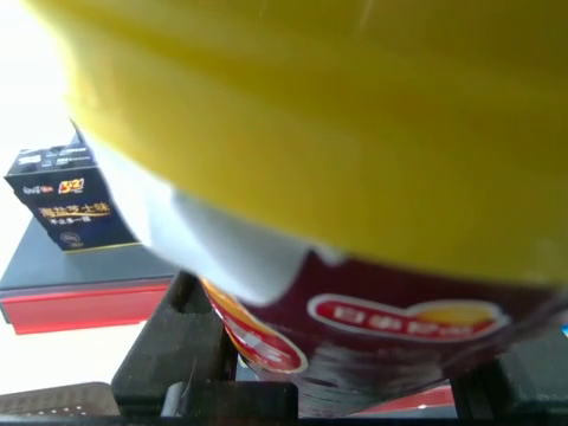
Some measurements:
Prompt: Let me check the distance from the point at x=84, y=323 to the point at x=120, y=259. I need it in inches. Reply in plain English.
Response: Going straight from the point at x=84, y=323 to the point at x=120, y=259 covers 2.8 inches.

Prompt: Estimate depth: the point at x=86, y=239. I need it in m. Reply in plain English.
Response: From the viewpoint of this photo, the point at x=86, y=239 is 0.388 meters away.

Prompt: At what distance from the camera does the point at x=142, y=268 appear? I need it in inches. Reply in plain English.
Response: In camera coordinates, the point at x=142, y=268 has a depth of 15.1 inches.

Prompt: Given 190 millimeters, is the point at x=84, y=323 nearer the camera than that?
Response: No.

